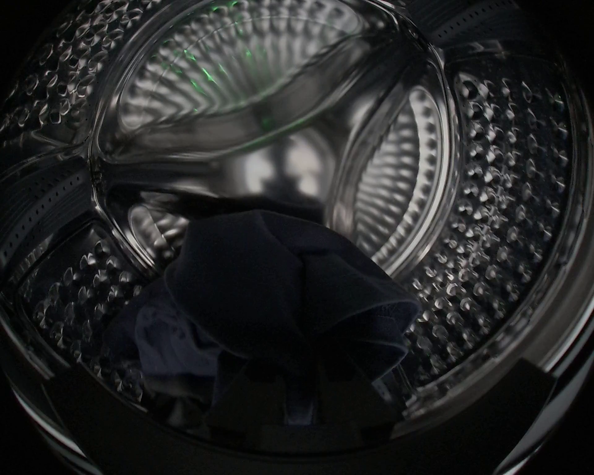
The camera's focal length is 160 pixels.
Need the closer of the surface at (400, 270) and the surface at (153, 217) to the camera. surface at (153, 217)
How far does the surface at (164, 224) lie from the point of view of this shot? Use cm. Just the number. 16.7
Depth of the surface at (395, 273) from the viewer? Use cm. Just the number. 24.5
